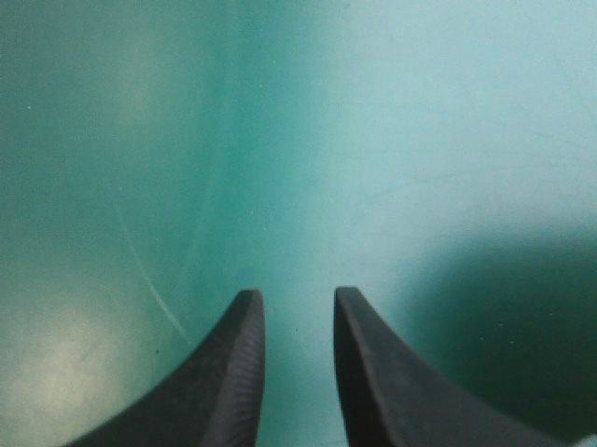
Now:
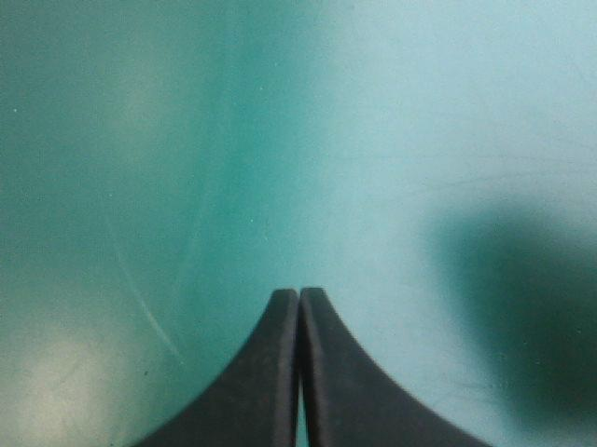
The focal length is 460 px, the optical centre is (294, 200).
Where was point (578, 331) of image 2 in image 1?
[552, 313]
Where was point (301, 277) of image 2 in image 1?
[298, 266]
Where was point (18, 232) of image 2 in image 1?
[35, 223]
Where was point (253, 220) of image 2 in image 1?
[253, 211]
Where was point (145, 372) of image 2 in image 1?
[156, 352]
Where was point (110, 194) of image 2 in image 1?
[119, 187]
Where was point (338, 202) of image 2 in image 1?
[332, 195]
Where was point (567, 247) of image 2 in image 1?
[544, 236]
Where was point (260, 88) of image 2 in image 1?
[259, 86]
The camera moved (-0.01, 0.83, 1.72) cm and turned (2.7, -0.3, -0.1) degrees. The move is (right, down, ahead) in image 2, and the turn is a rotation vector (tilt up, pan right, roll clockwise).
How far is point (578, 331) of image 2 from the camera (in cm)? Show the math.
Match in image 1: (552, 313)
Lens distortion: small
Without the rotation = (552, 313) rotated by (-2.7, 0.3, 0.1) degrees = (558, 337)
Parallax in x = 558 - 578 = -20 px
Pixels from centre = 558 - 294 = 264 px
Depth = (focal length * move right - pixels from centre * move ahead) / parallax = (460 * (-0.01) - 264 * 1.72) / (-20) = (-4.6 - 454.08) / (-20) = -458.68 / (-20) = 22.9 cm
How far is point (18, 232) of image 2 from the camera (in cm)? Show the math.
Match in image 1: (35, 223)
Lens distortion: small
Without the rotation = (35, 223) rotated by (-2.7, 0.3, 0.1) degrees = (37, 244)
Parallax in x = 37 - 18 = 19 px
Pixels from centre = 37 - 294 = -257 px
Depth = (focal length * move right - pixels from centre * move ahead) / parallax = (460 * (-0.01) - (-257) * 1.72) / 19 = (-4.6 - (-442.04)) / 19 = 437.44 / 19 = 23.0 cm
